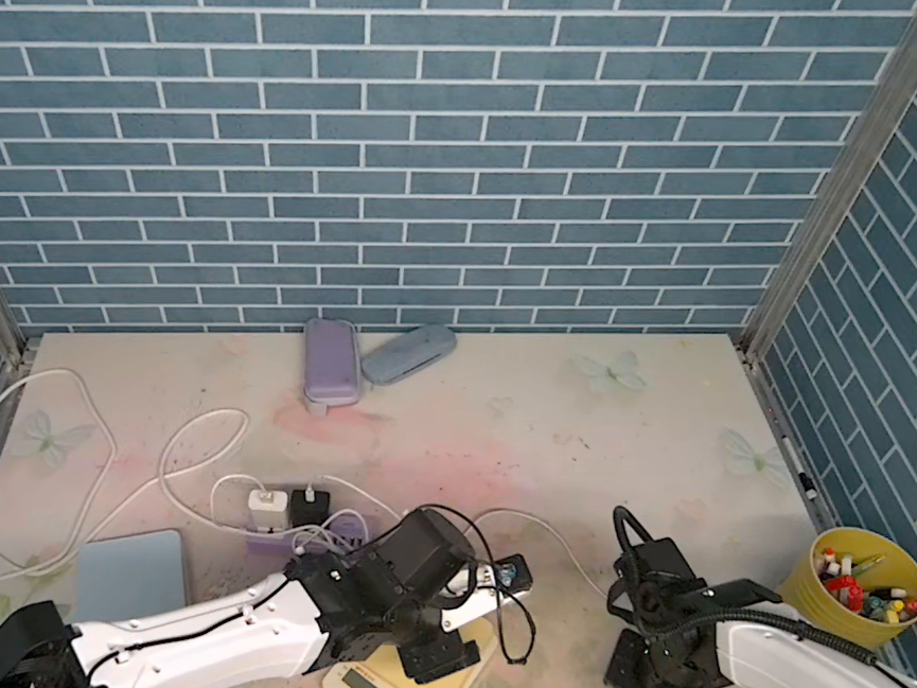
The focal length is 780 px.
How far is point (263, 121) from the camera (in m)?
0.981
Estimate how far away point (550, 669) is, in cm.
90.3
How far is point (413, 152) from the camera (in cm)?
101.3
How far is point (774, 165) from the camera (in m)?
1.038
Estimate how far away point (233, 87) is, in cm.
95.0
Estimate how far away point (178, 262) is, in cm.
115.4
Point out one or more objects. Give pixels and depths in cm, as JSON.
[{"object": "black charger adapter", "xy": [304, 512], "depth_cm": 95.0}, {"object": "coiled white usb cable", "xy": [263, 491], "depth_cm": 92.5}, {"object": "white charger adapter", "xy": [270, 508], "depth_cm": 93.9}, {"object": "power strip white cord", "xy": [93, 519], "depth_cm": 101.7}, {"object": "purple case", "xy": [332, 364], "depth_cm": 117.6}, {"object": "grey blue case", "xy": [420, 348], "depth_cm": 119.8}]
